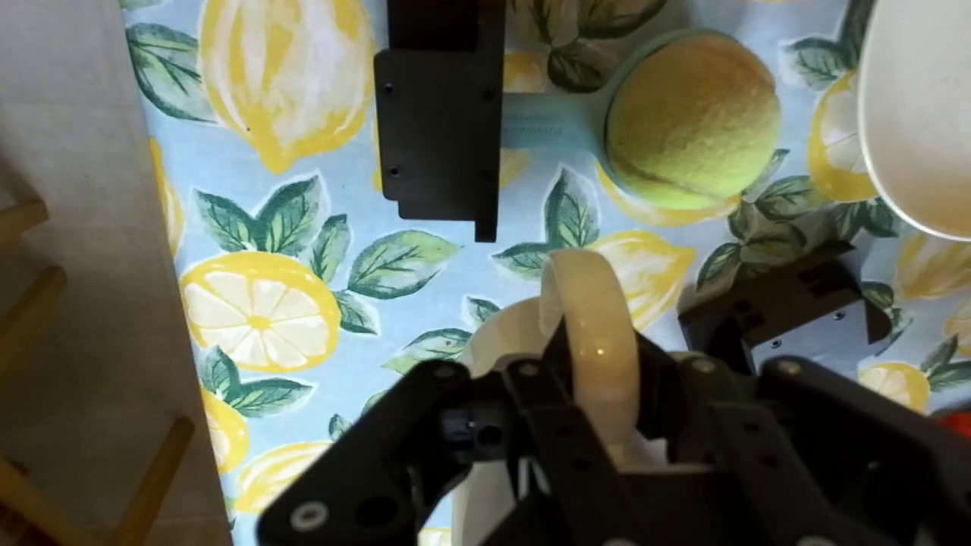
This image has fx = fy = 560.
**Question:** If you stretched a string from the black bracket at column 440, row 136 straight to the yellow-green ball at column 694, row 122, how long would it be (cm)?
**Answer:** 9.2 cm.

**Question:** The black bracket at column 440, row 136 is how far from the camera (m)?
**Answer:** 0.209 m.

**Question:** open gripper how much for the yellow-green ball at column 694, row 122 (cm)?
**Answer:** 6.4 cm.

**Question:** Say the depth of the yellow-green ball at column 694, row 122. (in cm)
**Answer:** 19.8 cm.

